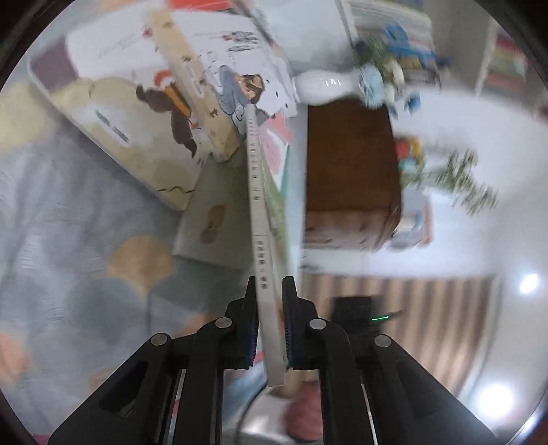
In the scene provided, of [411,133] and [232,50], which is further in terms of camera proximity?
[411,133]

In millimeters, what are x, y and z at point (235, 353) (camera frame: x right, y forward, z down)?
(-13, 66, 46)

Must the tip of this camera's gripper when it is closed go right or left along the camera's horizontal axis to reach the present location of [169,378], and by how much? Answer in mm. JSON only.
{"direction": "left", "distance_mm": 36}

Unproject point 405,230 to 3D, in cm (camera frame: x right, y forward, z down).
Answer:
(51.3, 69.9, 0.9)

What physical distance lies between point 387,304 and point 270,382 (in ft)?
5.454

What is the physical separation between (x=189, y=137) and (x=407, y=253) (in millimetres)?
1670

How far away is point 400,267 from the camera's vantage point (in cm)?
139.0

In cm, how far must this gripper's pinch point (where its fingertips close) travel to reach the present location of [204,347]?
7.2

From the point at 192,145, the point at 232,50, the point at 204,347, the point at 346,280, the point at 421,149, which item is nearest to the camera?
the point at 204,347

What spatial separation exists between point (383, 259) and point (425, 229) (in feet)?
2.105

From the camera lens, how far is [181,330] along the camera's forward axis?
0.519 ft

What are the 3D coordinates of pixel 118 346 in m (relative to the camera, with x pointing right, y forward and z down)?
(-0.107, 0.100, 0.082)

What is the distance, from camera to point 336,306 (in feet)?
0.821

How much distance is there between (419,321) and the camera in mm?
1221

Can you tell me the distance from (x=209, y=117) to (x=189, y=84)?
3.6cm

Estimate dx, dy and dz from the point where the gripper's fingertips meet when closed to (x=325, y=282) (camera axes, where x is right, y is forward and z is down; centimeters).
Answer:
(42.7, 148.7, 39.6)

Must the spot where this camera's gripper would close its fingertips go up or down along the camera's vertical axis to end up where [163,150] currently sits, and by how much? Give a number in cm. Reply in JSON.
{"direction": "up", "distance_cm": 8.9}

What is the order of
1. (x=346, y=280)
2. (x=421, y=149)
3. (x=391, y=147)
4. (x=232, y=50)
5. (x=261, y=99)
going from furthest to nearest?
(x=346, y=280) → (x=421, y=149) → (x=391, y=147) → (x=261, y=99) → (x=232, y=50)

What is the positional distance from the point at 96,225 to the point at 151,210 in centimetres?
4.6

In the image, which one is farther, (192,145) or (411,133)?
(411,133)

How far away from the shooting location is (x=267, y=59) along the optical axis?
26.1 centimetres

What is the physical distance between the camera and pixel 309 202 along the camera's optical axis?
50.3cm

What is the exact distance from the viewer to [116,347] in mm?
99

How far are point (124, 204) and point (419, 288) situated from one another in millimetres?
1772

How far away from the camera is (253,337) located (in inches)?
3.12

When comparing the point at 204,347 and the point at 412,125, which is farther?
the point at 412,125

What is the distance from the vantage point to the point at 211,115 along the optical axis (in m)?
0.162
